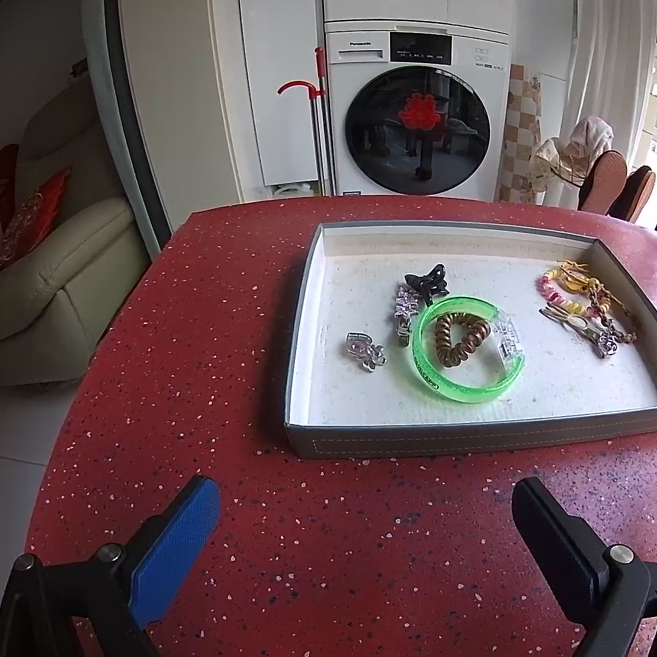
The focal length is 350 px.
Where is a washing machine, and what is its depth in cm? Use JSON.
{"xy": [419, 114], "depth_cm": 89.1}
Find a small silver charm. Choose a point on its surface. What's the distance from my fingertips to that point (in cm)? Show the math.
Where the fingertips would meet: pixel (364, 468), depth ≈ 13.1 cm
Small silver charm: pixel (365, 351), depth ≈ 22.9 cm
Ahead = object depth - fingertip depth = 22.9 - 13.1 = 9.8 cm
Right of the fingertips ≈ 0.0 cm
Down from the fingertips ≈ -5.2 cm
Total distance = √(ahead² + right² + down²) = √(9.8² + 0.0² + (-5.2)²) = 11.1 cm
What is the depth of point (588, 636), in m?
0.042
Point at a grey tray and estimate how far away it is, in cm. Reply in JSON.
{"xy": [476, 435], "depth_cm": 17.0}
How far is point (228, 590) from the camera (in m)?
0.145
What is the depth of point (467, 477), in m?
0.182
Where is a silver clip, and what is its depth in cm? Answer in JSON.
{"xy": [406, 316], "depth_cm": 24.7}
